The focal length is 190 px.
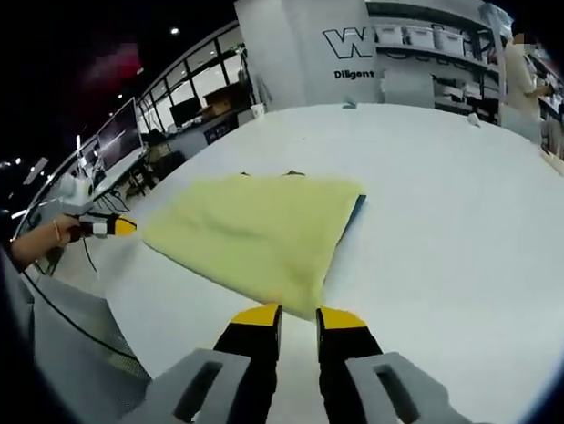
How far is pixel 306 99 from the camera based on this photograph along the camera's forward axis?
230.7 cm

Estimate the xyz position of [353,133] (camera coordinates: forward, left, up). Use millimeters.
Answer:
(473, -195, 218)

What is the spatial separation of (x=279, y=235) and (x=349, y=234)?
0.281 feet

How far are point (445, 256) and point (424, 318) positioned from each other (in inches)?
3.08

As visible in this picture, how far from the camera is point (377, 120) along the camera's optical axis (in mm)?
546

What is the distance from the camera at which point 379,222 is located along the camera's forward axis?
0.216m

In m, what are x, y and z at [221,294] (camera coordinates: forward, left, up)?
(0.191, 0.067, -0.089)

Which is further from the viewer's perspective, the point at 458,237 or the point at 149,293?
the point at 149,293

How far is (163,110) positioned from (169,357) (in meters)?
5.938

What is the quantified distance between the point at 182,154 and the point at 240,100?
1105 mm

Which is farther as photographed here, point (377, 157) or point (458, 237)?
point (377, 157)

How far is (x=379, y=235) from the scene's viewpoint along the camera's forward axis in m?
0.200

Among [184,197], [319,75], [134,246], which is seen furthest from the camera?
[319,75]

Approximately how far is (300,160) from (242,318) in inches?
14.09

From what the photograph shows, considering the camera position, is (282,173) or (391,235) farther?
(282,173)

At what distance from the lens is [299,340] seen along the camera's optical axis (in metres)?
0.135

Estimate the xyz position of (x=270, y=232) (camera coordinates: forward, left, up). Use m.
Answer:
(0.248, 0.015, -0.027)

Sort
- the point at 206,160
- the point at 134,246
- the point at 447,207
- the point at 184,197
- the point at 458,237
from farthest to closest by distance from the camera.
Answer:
the point at 206,160 > the point at 184,197 > the point at 134,246 > the point at 447,207 > the point at 458,237

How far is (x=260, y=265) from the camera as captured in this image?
0.210 metres

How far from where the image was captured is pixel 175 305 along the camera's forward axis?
0.189m

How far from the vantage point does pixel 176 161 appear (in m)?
2.356

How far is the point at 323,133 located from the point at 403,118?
332mm

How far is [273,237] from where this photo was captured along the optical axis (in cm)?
23.9
